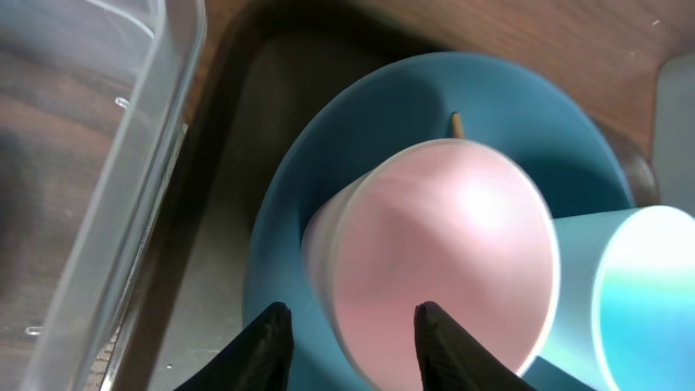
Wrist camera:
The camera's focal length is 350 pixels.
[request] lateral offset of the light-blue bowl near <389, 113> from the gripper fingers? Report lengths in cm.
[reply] right: 1.9
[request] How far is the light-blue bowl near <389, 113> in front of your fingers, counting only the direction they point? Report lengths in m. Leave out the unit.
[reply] 0.096
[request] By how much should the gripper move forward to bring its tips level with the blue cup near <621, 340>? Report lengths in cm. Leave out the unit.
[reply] 4.0
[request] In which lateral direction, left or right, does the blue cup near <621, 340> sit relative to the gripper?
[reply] right
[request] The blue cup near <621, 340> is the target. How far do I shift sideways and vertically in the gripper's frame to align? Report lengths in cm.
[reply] right: 12.0; down: 5.3
